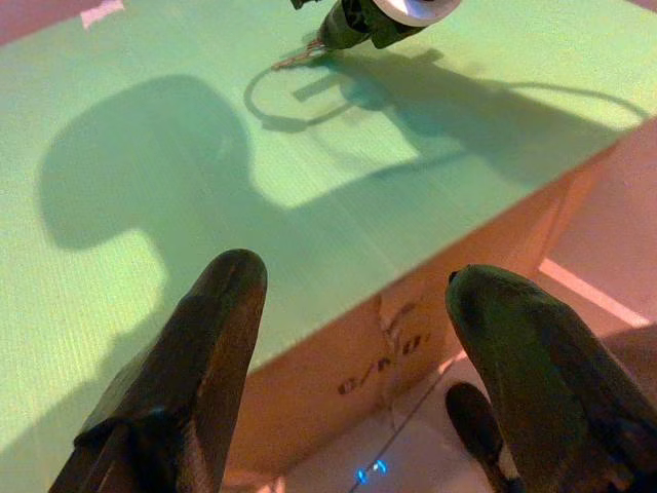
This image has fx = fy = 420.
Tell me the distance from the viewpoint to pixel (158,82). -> ~13.5 in
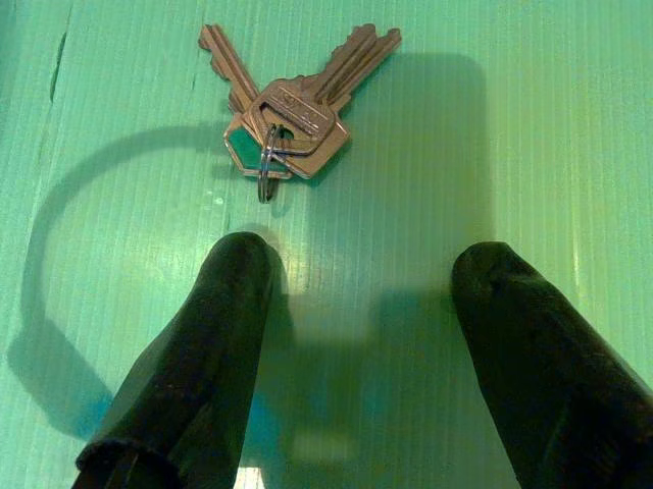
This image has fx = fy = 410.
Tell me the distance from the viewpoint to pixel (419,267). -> ~4.3 in
